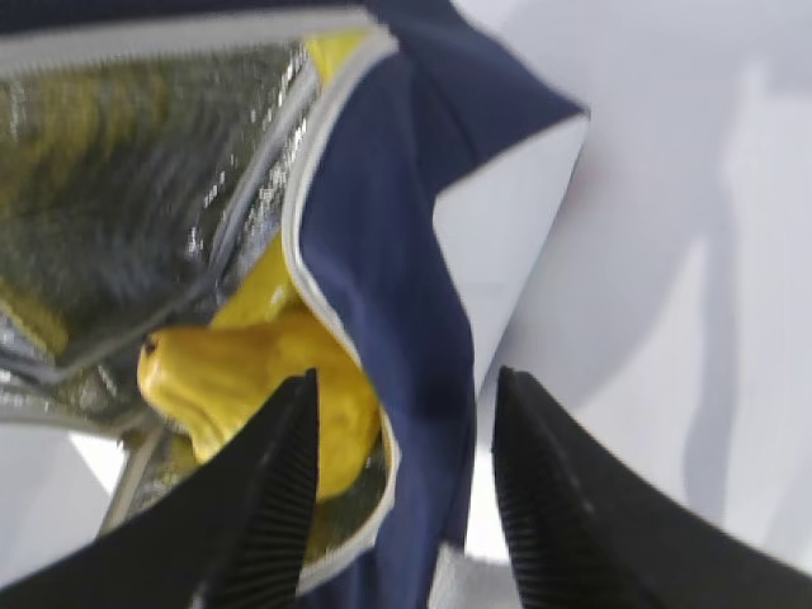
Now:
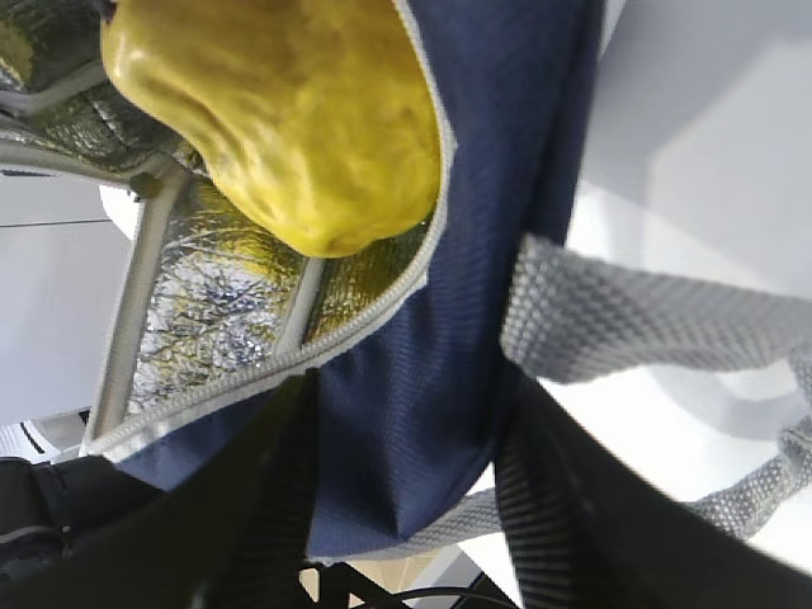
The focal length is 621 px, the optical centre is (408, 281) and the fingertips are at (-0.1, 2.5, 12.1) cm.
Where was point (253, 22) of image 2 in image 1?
[246, 357]
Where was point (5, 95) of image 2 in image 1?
[38, 369]
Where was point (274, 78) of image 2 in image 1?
[254, 392]
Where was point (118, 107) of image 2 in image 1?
[117, 370]
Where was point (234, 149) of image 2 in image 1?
[216, 434]
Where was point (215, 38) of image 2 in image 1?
[218, 367]
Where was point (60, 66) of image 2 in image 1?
[83, 343]
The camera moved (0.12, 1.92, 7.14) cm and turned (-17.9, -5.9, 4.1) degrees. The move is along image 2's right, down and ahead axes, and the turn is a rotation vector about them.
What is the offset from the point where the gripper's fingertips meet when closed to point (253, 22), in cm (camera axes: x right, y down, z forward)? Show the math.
In image 1: (246, 357)
Lens distortion: small
With the camera's turn undone = (246, 357) rotated by (17.9, 5.9, -4.1) degrees = (311, 171)
Disparity in y = 171 − 22 = 149 px
Pixels from centre = 171 − 281 = -110 px
Depth = (focal length × move down − pixels from centre × move ahead) / disparity = (621 × 1.92 − (-110) × 7.14) / 149 = (1192.32 − (-785.4)) / 149 = 1977.72 / 149 = 13.3 cm
Right of the camera = (x − centre x) × depth / focal length = (253 − 408) × 13.3 / 621 = -3.3 cm
Down from the camera = (y − centre y) × depth / focal length = (22 − 281) × 13.3 / 621 = -5.5 cm
From the fingertips = (right, down, depth) − fingertips = (-3.3, -5.5, 13.3) − (-0.1, 2.5, 12.1) = (-3.2, -8.0, 1.2) cm
Is that point where the fingertips would close? no
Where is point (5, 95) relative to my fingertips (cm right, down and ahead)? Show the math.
In image 1: (38, 369)
Lens distortion: small
With the camera's turn undone = (38, 369) rotated by (17.9, 5.9, -4.1) degrees = (120, 197)
Disparity in x = 120 − 5 = 115 px
Pixels from centre = 120 − 408 = -288 px
Depth = (focal length × move right − pixels from centre × move ahead) / disparity = (621 × 0.12 − (-288) × 7.14) / 115 = (74.52 − (-2056.32)) / 115 = 2130.84 / 115 = 18.5 cm
Right of the camera = (x − centre x) × depth / focal length = (5 − 408) × 18.5 / 621 = -12.0 cm
Down from the camera = (y − centre y) × depth / focal length = (95 − 281) × 18.5 / 621 = -5.5 cm
From the fingertips = (right, down, depth) − fingertips = (-12.0, -5.5, 18.5) − (-0.1, 2.5, 12.1) = (-11.9, -8.0, 6.4) cm
Is that point where the fingertips would close? no
